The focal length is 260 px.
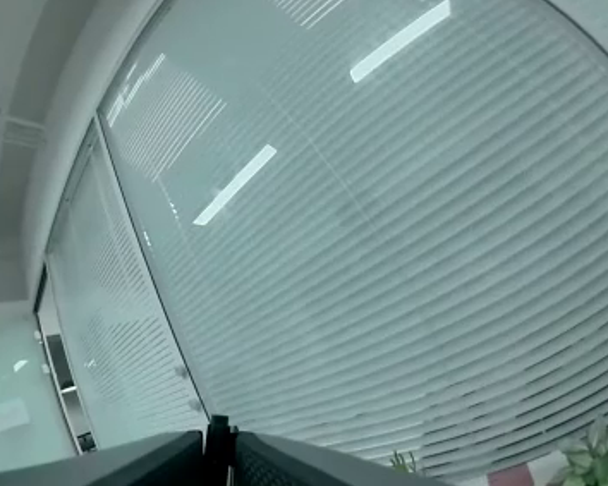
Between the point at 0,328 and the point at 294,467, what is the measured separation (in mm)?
2749

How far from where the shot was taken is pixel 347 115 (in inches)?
18.49

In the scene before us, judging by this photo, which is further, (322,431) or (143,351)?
(143,351)

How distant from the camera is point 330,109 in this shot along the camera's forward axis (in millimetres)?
484

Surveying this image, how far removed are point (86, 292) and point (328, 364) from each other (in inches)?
43.76

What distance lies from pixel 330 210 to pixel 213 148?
1.082 ft

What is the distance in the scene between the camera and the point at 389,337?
407 millimetres

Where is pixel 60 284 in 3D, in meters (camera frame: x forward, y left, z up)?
(1.065, 1.374, -0.164)

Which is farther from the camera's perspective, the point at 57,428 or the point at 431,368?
the point at 57,428

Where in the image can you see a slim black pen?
[217,466]

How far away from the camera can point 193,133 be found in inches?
25.05

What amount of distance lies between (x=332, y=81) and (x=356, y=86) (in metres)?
0.049

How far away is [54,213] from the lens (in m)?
1.092

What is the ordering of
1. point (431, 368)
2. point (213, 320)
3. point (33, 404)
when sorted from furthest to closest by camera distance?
point (33, 404)
point (213, 320)
point (431, 368)

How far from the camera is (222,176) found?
582 mm

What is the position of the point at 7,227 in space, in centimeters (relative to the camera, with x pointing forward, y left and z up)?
(160.3, 289.8, 38.6)

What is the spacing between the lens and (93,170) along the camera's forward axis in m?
0.928

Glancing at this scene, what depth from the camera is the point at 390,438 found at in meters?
0.374
